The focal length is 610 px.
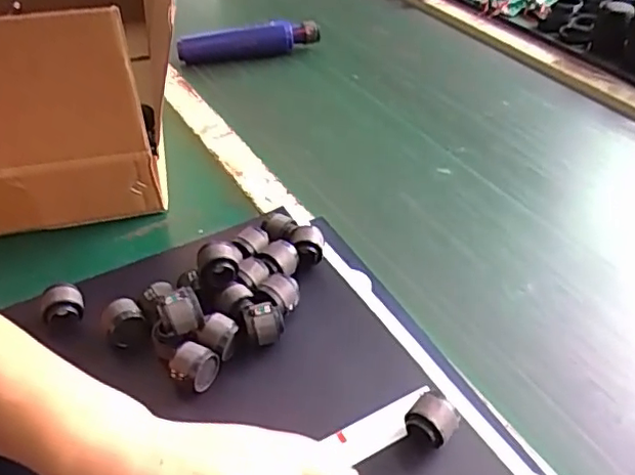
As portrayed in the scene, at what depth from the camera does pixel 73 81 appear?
0.468m

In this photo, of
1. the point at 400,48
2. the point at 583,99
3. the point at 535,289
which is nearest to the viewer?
the point at 535,289

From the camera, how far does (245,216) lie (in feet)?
1.871

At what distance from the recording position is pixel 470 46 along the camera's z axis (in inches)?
33.23

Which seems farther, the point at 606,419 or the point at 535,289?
the point at 535,289

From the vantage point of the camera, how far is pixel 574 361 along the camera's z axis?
0.450 meters

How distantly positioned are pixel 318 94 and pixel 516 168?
0.260 metres

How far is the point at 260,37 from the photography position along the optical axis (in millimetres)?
864

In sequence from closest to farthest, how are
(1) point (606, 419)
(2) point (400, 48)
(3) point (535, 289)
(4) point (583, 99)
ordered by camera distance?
(1) point (606, 419) < (3) point (535, 289) < (4) point (583, 99) < (2) point (400, 48)

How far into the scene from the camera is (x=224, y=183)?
62.1 cm

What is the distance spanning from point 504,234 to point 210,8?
0.783 m

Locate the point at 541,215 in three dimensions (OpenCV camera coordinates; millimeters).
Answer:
(210, -21, 576)

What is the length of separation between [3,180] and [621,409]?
50.0 centimetres

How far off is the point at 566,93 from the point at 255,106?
1.239 ft

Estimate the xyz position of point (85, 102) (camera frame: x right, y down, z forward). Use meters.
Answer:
(-0.182, -0.106, 0.482)

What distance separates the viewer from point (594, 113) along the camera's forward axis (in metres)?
0.712

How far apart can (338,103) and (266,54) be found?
0.597 feet

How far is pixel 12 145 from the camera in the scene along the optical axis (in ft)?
1.610

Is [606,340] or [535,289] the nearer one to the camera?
[606,340]

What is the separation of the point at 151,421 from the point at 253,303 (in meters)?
0.140

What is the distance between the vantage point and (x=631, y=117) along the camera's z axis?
0.704 meters

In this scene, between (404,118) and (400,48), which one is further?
(400,48)

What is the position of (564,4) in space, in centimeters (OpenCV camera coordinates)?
(37.8, -35.6, 94.0)
